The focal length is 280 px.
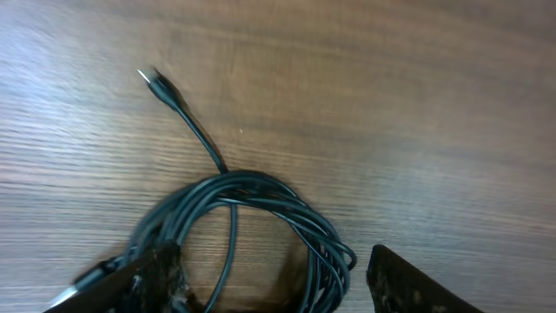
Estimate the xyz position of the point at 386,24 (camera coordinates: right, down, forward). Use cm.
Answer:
(7.3, -9.0, 18.9)

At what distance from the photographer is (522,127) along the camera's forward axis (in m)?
0.22

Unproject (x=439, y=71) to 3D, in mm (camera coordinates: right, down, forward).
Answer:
(115, -61, 199)

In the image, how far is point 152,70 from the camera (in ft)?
0.52

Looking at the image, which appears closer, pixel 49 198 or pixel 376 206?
pixel 49 198

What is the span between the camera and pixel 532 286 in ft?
0.74

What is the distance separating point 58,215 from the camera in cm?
15.1

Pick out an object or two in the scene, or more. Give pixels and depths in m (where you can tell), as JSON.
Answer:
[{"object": "small plug", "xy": [155, 80], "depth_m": 0.158}, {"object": "counter", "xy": [417, 87], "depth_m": 0.196}, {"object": "coiled cables", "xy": [261, 186]}]

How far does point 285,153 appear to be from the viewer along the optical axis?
177 mm

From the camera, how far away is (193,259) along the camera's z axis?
16.7 cm

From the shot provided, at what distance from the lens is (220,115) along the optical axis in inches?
6.61

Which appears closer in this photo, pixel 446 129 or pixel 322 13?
pixel 322 13

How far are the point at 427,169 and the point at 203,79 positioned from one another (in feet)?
0.54

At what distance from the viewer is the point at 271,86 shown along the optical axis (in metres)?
0.17

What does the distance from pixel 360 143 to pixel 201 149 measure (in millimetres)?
103

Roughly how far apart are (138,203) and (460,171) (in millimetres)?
219

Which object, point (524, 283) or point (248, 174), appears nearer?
point (248, 174)

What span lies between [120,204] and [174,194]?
30 millimetres
